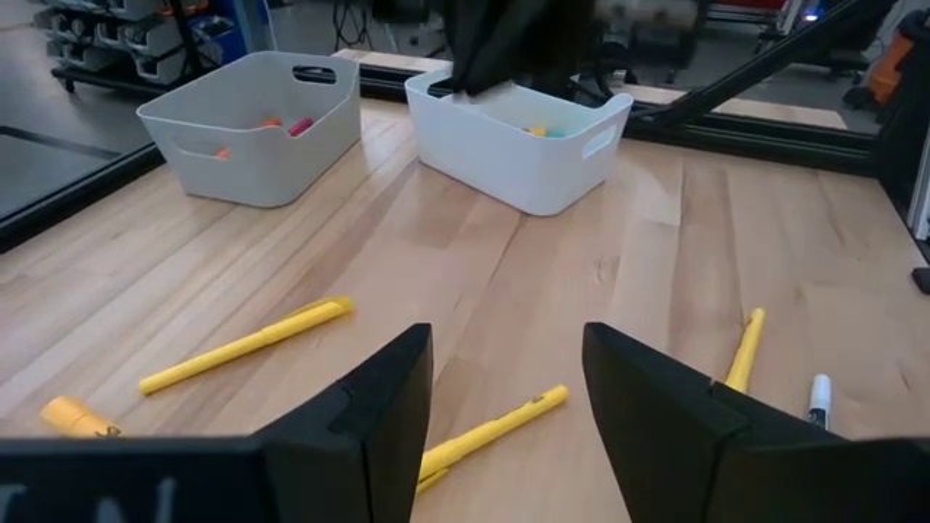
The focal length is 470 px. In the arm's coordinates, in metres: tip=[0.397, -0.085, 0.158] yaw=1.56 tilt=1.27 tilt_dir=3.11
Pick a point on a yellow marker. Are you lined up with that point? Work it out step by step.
Yellow marker: pixel (494, 427)
Spot straight below the gripper: below the image
Gap right in the image ≈ 0.012 m
Gap up in the image ≈ 0.079 m
Image right, in the arm's axes = (cos(yaw), sin(yaw)) = (cos(1.56), sin(1.56)) = (0.011, 1.000)
Image up, in the arm's axes = (-sin(yaw), cos(yaw)) = (-1.000, 0.011)
Move = gap right × image right + gap up × image up = 0.012 × (0.011, 1.000) + 0.079 × (-1.000, 0.011) = (-0.079, 0.013) m
Target = tip + move = (0.397, -0.085) + (-0.079, 0.013) = (0.318, -0.072) m
Distance to move = √((-0.079)² + 0.013²) = 0.080 m
Lined up (within 0.02 m)? 0.080 ≥ 0.02, so no
